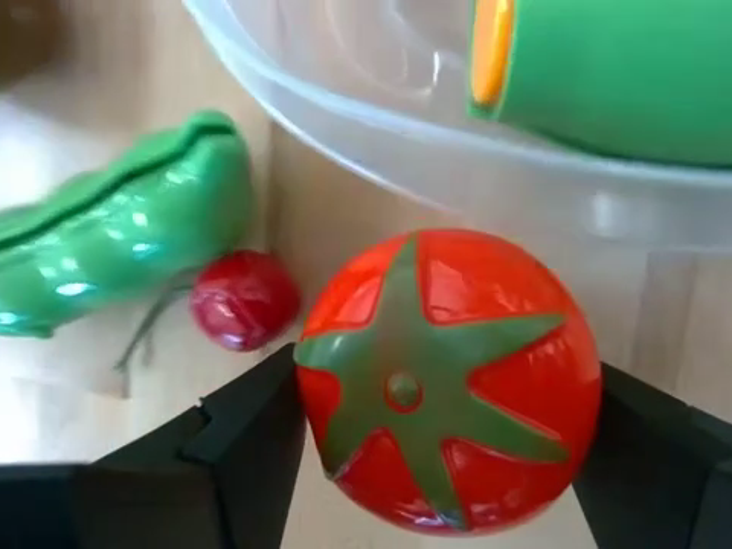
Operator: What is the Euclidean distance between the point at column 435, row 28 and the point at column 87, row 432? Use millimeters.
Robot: I get 146 millimeters.
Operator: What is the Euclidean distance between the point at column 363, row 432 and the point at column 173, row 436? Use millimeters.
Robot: I get 28 millimeters.
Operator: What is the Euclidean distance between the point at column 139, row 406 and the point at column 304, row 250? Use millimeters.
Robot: I get 66 millimeters.
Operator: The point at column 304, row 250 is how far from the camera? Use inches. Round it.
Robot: The depth is 5 inches.
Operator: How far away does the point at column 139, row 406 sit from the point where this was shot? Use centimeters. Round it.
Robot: The point at column 139, row 406 sits about 14 centimeters away.
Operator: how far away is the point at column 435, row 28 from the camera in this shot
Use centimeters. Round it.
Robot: Roughly 12 centimeters from the viewpoint.
